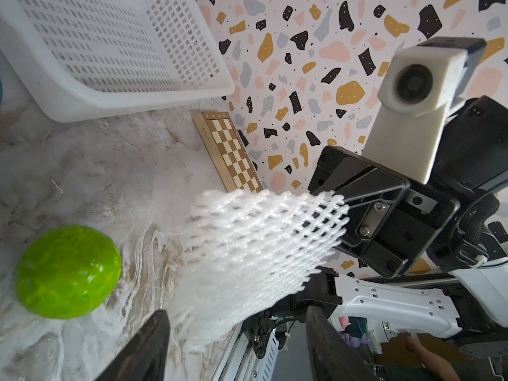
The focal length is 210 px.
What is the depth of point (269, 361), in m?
0.41
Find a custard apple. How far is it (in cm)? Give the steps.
Pixel: (68, 272)
Edges: (38, 238), (96, 308)
Apparent span = sqrt((96 - 38)^2 + (308 - 238)^2) = 91 px
Physical span ≈ 7.2 cm
Depth = focal length * physical span / apparent span = 210 * 7.2 / 91 = 16.6 cm
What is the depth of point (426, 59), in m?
0.12
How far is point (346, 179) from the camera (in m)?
0.15
